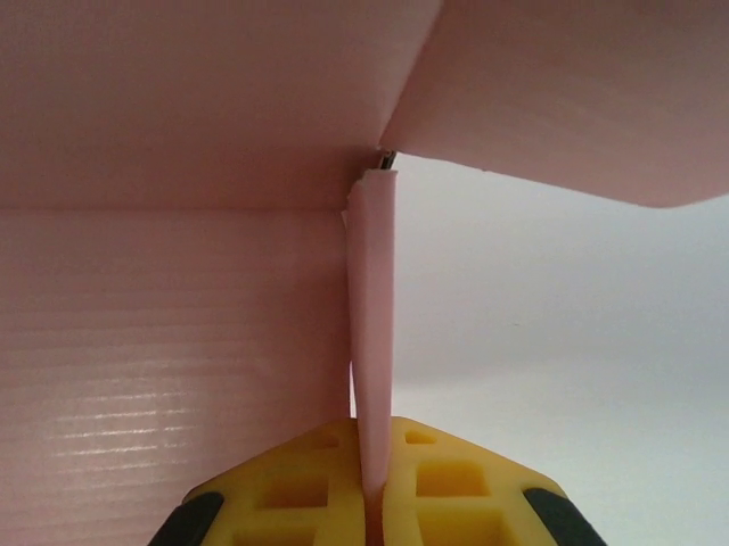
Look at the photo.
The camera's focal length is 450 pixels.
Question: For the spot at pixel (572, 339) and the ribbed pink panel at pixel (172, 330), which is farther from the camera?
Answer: The spot at pixel (572, 339)

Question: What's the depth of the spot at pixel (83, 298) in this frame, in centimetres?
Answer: 13.2cm

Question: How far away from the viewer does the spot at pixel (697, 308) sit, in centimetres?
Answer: 19.2cm

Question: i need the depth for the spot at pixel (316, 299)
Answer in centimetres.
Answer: 13.4cm

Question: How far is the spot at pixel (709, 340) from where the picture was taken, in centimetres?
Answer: 18.8cm

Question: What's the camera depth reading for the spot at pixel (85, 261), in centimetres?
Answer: 13.3cm

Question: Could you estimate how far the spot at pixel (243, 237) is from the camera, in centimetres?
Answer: 13.5cm

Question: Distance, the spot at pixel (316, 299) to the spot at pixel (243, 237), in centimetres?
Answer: 2.9cm

